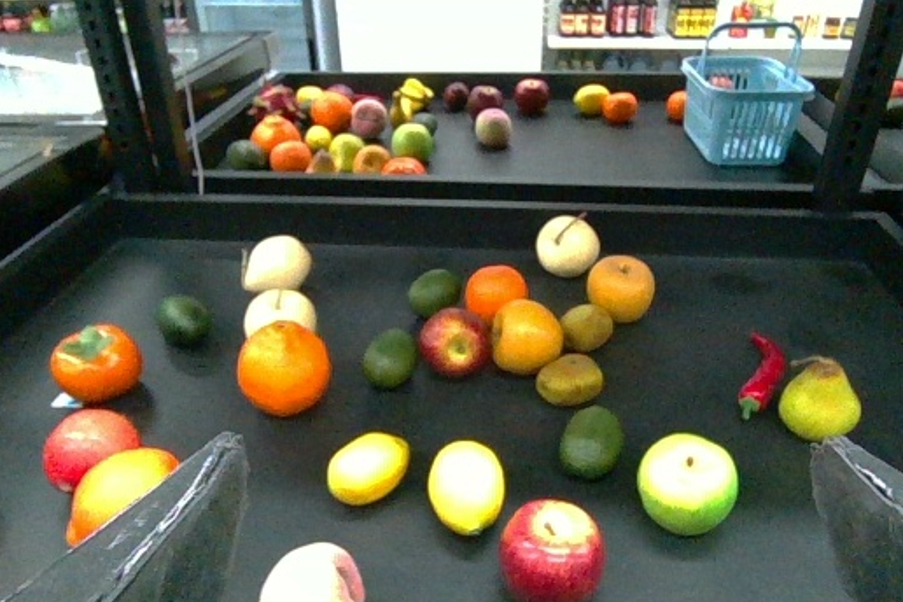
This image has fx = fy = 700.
Q: Judged from the camera's view, is the sentence 'the red apple is not on the gripper's left' false or true?
A: true
Q: Seen from the camera, does reaching the red apple from its left put the hand between the peach and the red apple?
A: yes
Q: To push the peach off the nearer of the photo's left and right edges, which side of it do I poke, left or right?
A: right
